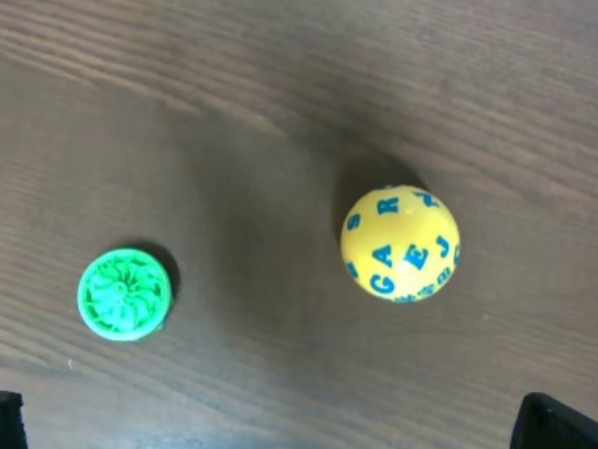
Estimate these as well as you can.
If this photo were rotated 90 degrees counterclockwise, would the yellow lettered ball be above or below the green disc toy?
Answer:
Above
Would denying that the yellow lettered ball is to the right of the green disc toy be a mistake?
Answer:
Yes
